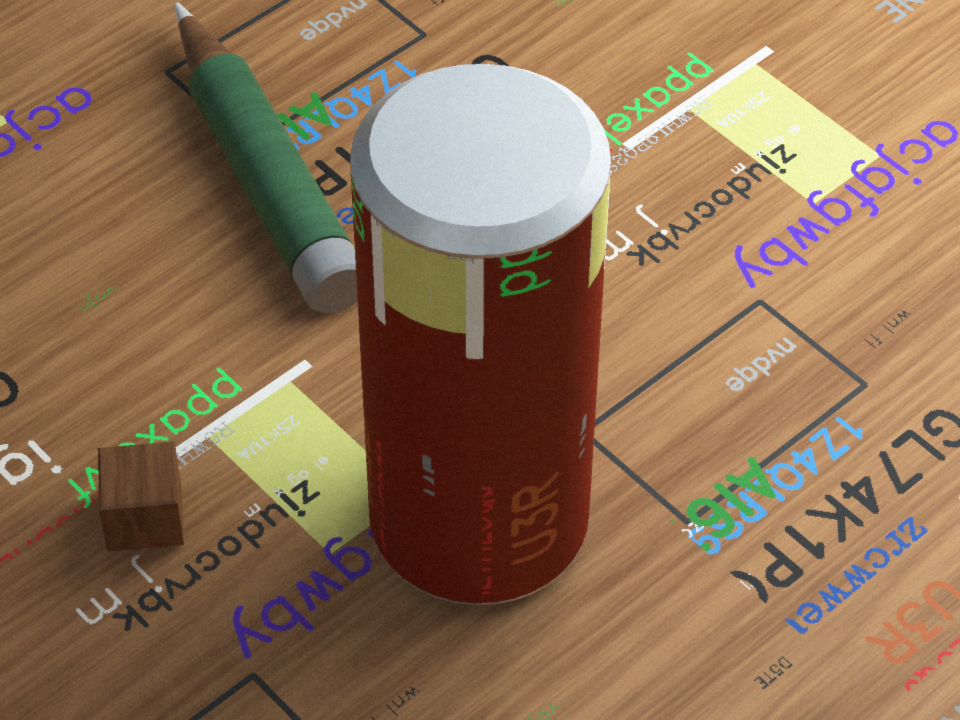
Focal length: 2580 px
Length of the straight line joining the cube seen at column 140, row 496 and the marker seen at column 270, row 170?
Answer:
10.8cm
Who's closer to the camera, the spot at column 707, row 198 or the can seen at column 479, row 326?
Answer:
the can seen at column 479, row 326
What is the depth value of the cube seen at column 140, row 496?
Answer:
61.0cm
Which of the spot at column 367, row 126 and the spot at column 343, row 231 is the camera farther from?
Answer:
the spot at column 343, row 231
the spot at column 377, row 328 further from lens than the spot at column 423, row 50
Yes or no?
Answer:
no
